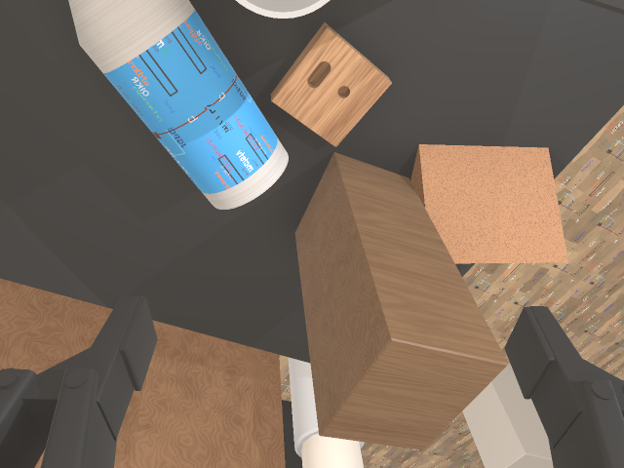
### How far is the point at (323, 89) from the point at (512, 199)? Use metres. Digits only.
0.17

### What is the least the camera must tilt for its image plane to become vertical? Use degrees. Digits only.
53

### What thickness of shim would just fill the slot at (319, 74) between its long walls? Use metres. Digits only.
0.01

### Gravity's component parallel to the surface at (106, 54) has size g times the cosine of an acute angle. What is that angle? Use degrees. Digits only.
63

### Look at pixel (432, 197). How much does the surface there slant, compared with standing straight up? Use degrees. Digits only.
39

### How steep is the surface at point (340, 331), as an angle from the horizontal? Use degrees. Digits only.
90

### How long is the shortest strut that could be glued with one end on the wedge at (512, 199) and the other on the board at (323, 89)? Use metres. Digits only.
0.06

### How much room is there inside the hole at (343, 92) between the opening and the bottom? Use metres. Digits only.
0.01

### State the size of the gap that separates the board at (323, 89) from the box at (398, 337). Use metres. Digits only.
0.01

